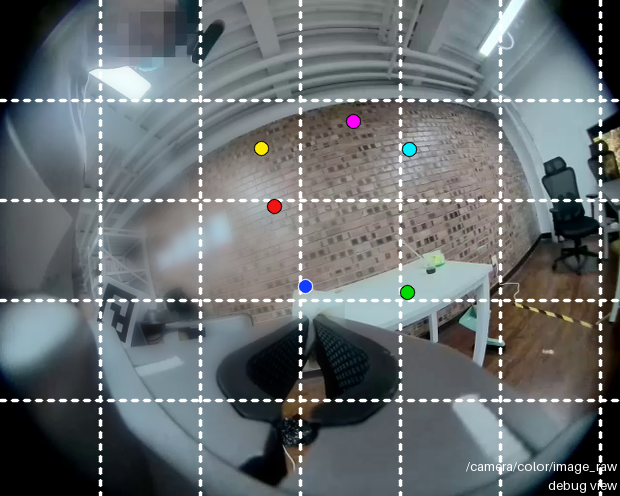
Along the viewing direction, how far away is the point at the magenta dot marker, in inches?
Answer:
42.6
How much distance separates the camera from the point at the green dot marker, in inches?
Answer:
22.8
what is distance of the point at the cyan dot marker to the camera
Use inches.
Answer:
40.3
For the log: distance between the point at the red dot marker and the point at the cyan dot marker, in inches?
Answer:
50.9
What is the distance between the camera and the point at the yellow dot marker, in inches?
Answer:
45.0
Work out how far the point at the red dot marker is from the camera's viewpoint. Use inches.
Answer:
43.5
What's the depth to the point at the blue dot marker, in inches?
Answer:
41.7
